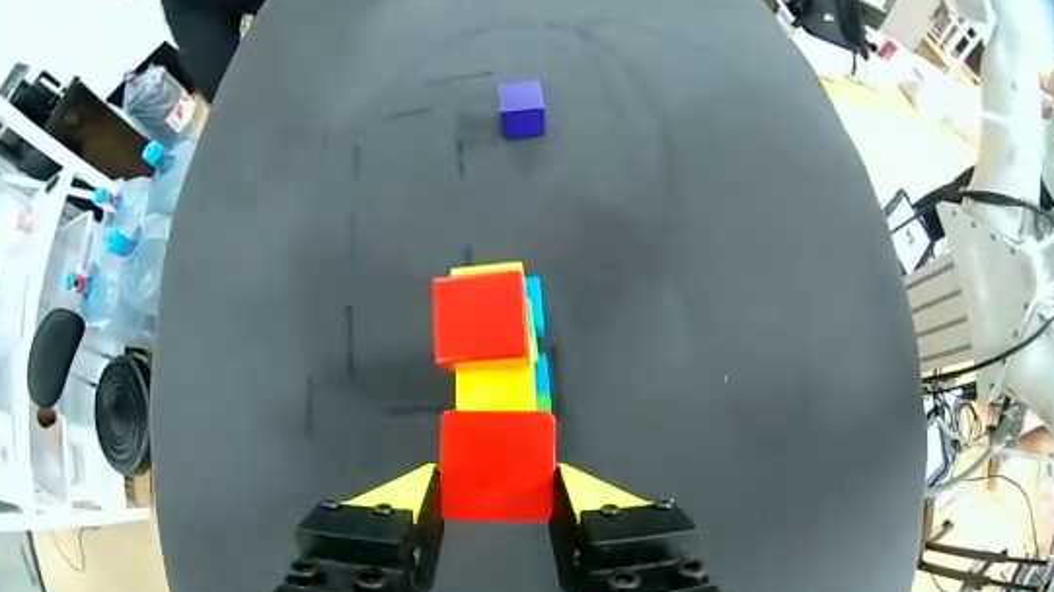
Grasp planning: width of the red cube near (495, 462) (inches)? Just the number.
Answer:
1.2
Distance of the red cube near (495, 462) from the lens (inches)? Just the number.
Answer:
4.1
